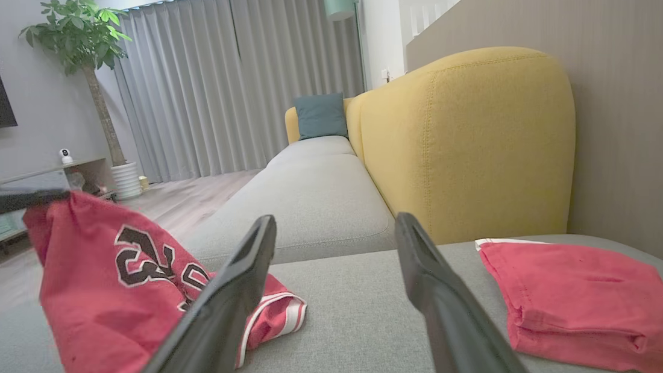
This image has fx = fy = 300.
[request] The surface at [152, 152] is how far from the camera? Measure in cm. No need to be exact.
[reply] 385 centimeters
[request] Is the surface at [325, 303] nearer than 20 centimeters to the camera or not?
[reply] no
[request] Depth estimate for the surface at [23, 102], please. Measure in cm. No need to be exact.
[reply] 240 centimeters
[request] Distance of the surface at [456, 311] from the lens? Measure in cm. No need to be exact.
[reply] 7 centimeters
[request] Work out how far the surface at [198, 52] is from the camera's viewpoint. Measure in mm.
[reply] 3551 millimeters
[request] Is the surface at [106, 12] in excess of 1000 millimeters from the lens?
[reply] yes
